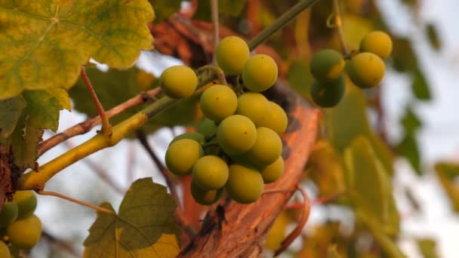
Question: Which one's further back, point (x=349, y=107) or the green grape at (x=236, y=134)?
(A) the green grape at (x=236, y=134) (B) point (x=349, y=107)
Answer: (B)

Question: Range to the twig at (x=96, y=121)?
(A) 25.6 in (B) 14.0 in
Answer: (B)

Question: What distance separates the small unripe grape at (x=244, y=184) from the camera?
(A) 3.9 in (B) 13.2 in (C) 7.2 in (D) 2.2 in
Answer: (B)

